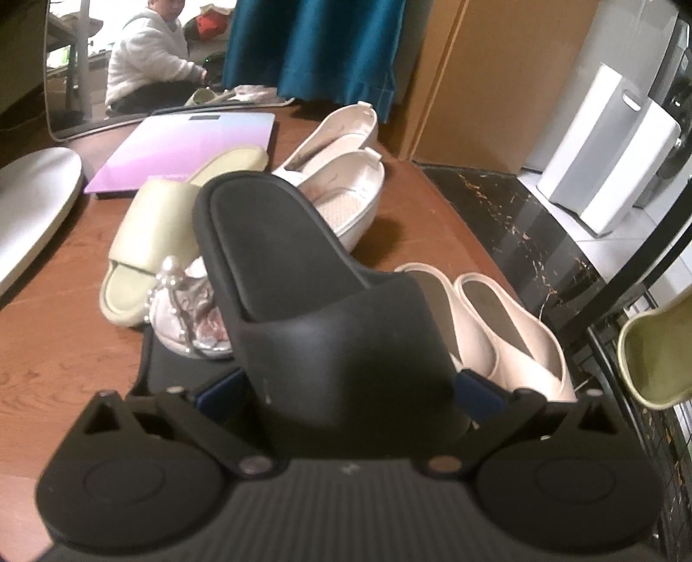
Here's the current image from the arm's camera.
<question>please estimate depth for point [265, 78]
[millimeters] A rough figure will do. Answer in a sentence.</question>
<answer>Relative to the camera, point [265, 78] sits at a depth of 490 mm.</answer>
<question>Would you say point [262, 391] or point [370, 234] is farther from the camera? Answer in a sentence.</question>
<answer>Of point [262, 391] and point [370, 234], the camera is farther from point [370, 234].</answer>
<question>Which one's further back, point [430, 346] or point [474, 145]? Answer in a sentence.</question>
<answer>Comparing point [474, 145] and point [430, 346], the more distant object is point [474, 145].</answer>
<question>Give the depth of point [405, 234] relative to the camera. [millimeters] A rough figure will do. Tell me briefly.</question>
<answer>The camera depth at point [405, 234] is 383 mm.</answer>
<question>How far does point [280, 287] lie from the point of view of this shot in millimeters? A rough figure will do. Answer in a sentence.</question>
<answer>In this image, the depth of point [280, 287] is roughly 151 mm.</answer>
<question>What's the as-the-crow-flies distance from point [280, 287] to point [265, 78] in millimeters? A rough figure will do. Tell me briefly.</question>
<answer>Straight-line distance, point [280, 287] to point [265, 78]: 541 mm.</answer>
